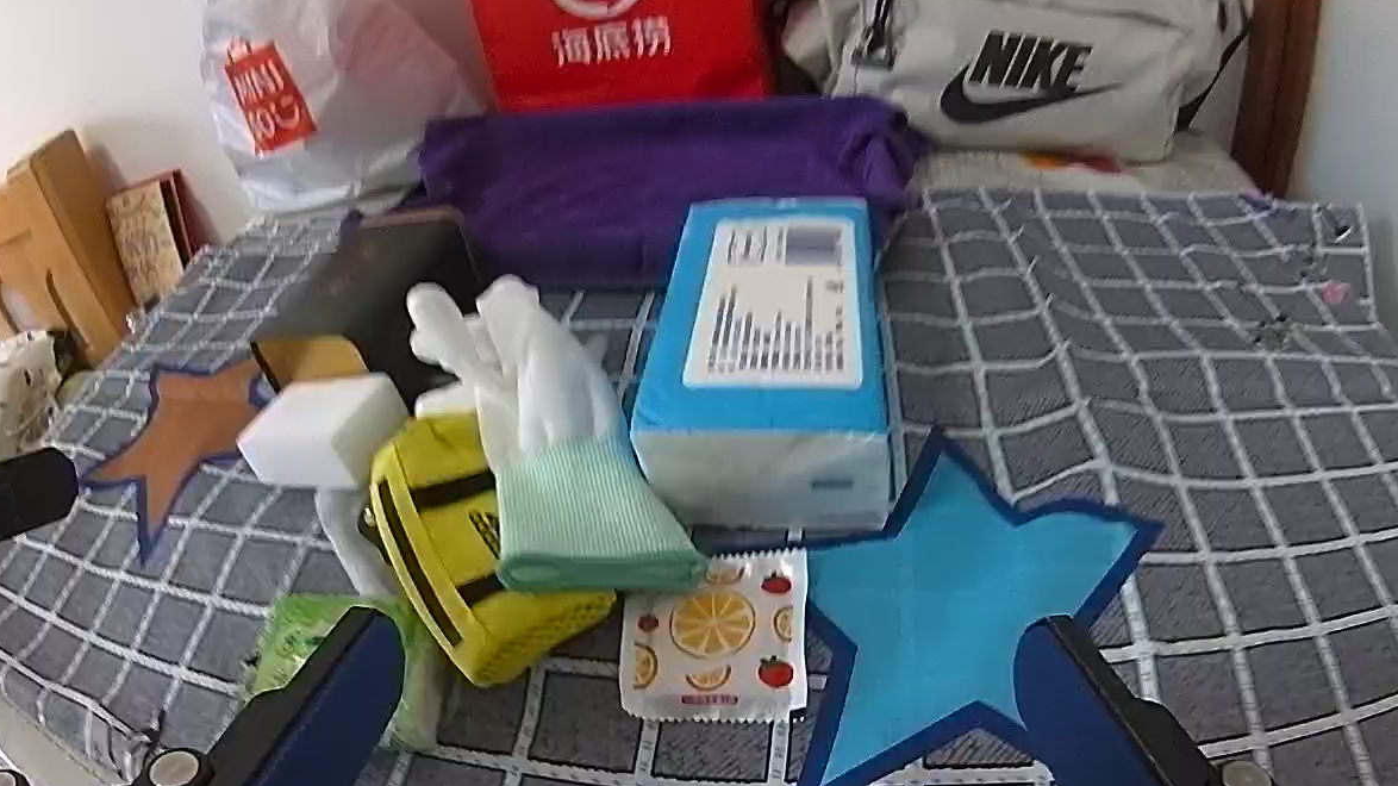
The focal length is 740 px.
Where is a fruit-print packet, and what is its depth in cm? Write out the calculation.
Location: (723, 648)
Endpoints: (623, 635), (804, 635)
Apparent span = 804 - 623 = 181 px
Real span ≈ 6.2 cm
Depth = focal length × real span / apparent span = 740 × 6.2 / 181 = 25.3 cm
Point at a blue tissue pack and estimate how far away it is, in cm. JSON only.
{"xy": [762, 422], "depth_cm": 24.7}
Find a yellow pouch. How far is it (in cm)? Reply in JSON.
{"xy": [431, 519], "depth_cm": 26.0}
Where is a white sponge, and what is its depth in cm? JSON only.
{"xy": [319, 432], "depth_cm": 29.3}
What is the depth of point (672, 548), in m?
0.247
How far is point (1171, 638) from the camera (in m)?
0.213
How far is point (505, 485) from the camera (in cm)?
26.6
